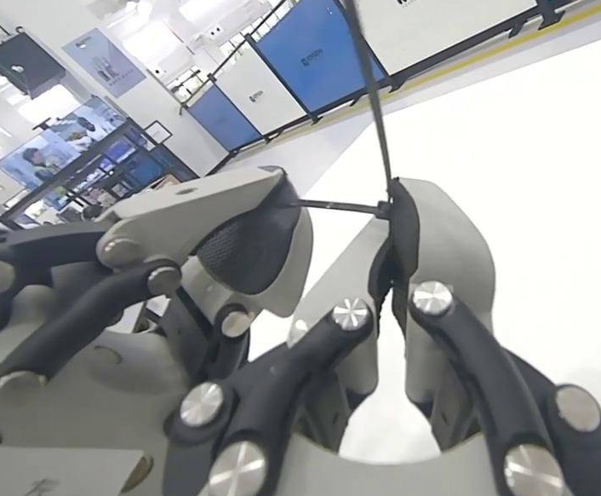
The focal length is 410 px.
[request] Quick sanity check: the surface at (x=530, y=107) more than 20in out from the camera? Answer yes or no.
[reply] no
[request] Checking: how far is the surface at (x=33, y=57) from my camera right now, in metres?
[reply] 4.591m
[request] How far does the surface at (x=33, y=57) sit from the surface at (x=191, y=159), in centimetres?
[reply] 174.8cm
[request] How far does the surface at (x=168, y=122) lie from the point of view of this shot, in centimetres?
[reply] 502.6cm
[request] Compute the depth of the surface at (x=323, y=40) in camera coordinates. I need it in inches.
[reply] 119.0in
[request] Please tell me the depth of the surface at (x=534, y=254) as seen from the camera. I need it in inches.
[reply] 9.1in
